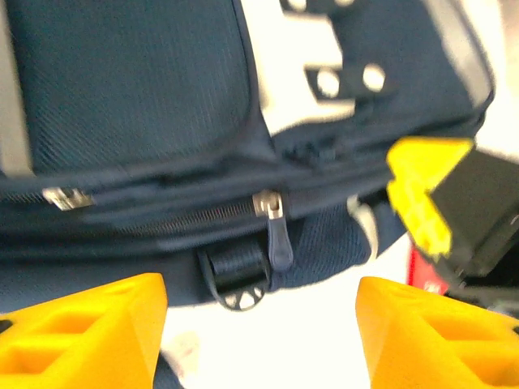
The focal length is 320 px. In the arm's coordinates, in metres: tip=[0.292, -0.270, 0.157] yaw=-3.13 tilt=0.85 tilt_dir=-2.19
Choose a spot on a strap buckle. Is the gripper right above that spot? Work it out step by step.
Strap buckle: at (242, 276)
Going straight down, the gripper lands at: (176, 268)
Error right in the picture ≈ 0.030 m
Error up in the picture ≈ -0.003 m
Picture right, in the arm's axes = (cos(yaw), sin(yaw)) = (cos(-3.13), sin(-3.13)) = (-1.000, -0.012)
Picture up, in the arm's axes = (-sin(yaw), cos(yaw)) = (0.012, -1.000)
Move = error right × picture right + error up × picture up = 0.030 × (-1.000, -0.012) + (-0.003) × (0.012, -1.000) = (-0.030, 0.003) m
New position = tip + move = (0.292, -0.270) + (-0.030, 0.003) = (0.262, -0.267) m
Length of the move = √((-0.030)² + 0.003²) = 0.030 m
Lined up (within 0.02 m)? 0.030 ≥ 0.02, so no
